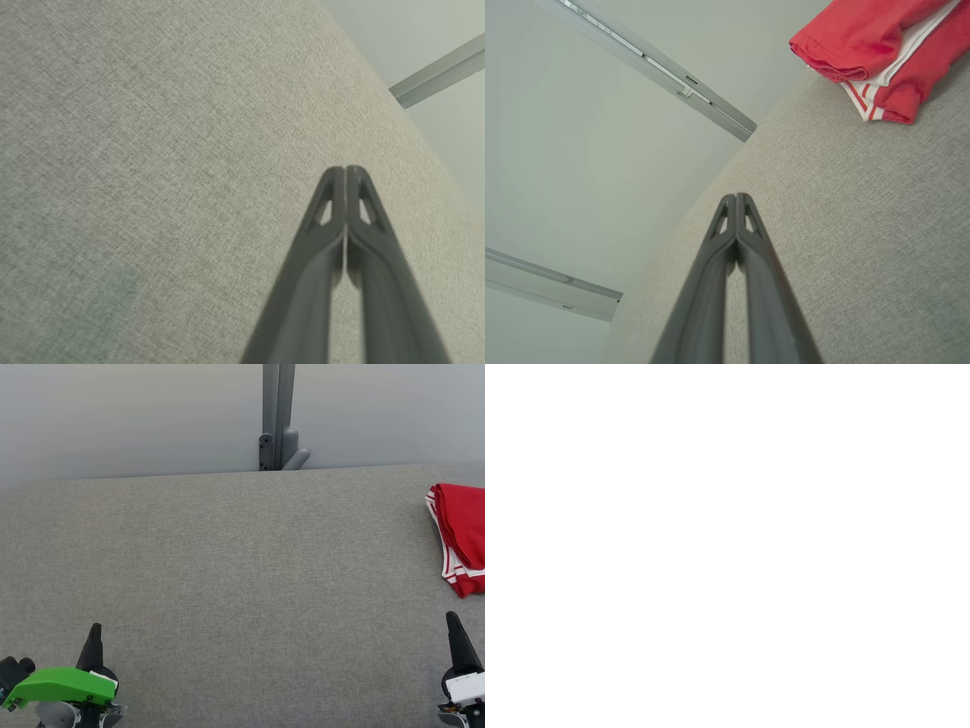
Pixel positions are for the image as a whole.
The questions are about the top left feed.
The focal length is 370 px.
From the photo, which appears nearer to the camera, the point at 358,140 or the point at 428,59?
the point at 358,140

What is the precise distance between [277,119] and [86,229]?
0.430ft

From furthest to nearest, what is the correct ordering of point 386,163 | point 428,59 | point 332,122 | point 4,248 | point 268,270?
point 428,59 → point 386,163 → point 332,122 → point 268,270 → point 4,248

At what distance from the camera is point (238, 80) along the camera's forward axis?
23.4 cm

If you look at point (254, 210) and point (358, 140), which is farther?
point (358, 140)

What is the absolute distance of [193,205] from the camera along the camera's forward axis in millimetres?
187

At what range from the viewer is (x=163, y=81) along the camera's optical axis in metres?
0.20

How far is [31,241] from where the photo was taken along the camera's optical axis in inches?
5.84

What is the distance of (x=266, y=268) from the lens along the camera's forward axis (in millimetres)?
198

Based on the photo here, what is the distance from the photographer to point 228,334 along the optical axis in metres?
0.18

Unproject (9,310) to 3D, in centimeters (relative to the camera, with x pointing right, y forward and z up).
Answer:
(-7.5, 14.0, -4.2)

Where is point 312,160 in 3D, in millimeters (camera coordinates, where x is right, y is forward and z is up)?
(49, 251, 15)

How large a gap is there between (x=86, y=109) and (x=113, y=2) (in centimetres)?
6.6

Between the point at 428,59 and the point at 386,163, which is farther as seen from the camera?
the point at 428,59

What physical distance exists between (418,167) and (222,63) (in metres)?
0.25

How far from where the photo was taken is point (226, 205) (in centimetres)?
19.7

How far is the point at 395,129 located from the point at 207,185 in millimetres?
257

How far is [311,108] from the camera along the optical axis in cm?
27.2

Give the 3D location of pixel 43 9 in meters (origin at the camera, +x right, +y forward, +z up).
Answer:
(-0.085, 0.177, 0.076)

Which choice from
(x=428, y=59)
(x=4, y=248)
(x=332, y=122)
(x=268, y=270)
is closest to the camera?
(x=4, y=248)

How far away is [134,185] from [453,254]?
1.033 ft

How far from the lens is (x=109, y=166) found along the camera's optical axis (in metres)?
0.17

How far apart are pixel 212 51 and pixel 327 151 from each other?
10.5 cm
